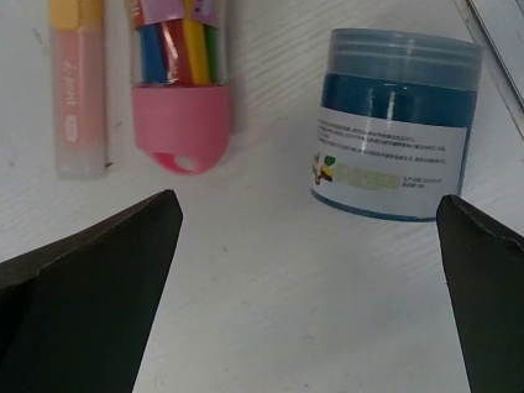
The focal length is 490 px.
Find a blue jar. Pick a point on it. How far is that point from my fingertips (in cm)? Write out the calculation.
Where the fingertips would meet: pixel (307, 207), depth ≈ 14.9 cm
Blue jar: pixel (399, 90), depth ≈ 17.5 cm
Forward = object depth − fingertip depth = 17.5 − 14.9 = 2.6 cm
Right of the fingertips ≈ 3.2 cm
Down from the fingertips ≈ -3.9 cm
Straight-line distance = √(forward² + right² + down²) = √(2.6² + 3.2² + (-3.9)²) = 5.7 cm
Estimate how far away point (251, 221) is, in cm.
25.1
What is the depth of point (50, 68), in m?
0.241
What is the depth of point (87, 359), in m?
0.094
